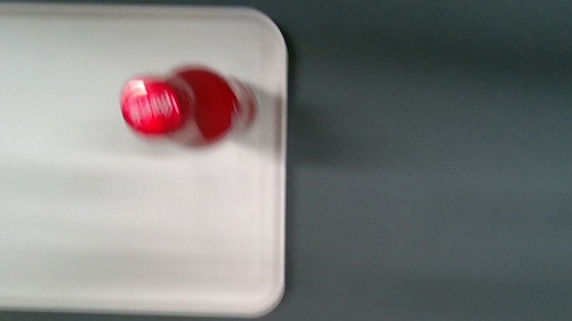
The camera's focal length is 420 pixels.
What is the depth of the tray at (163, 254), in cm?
37.7
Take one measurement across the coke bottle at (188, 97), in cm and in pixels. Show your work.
Real size ≈ 4.1 cm
Edge pixels: (188, 68), (188, 142)
Size in pixels = 142 - 68 = 74 px
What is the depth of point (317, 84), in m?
0.36
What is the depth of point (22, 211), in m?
0.39
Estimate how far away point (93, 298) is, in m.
0.41
